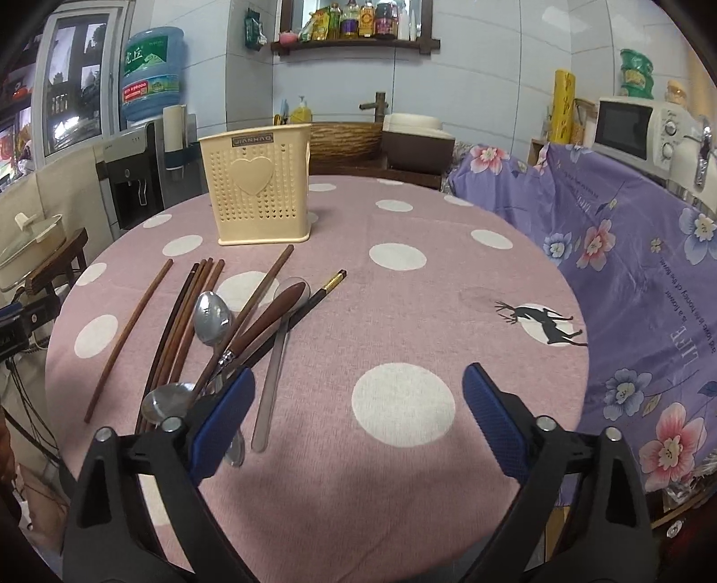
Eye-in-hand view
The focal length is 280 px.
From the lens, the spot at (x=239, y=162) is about 290 millimeters away.
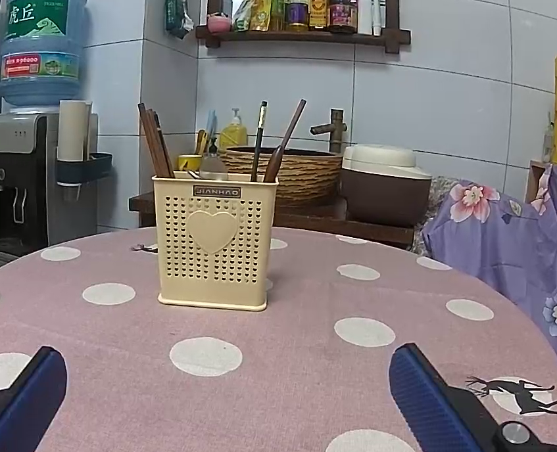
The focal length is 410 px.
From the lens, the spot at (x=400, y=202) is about 953 millimeters away.
